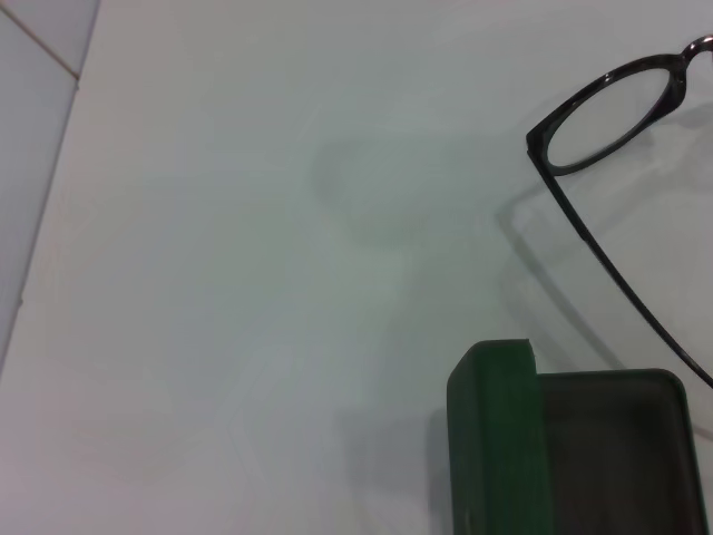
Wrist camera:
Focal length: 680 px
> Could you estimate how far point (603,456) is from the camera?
23.9 cm
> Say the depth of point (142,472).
30.4 cm
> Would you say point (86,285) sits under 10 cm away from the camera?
No
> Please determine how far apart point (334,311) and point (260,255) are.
5.0 cm
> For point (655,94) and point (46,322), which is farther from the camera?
Point (46,322)
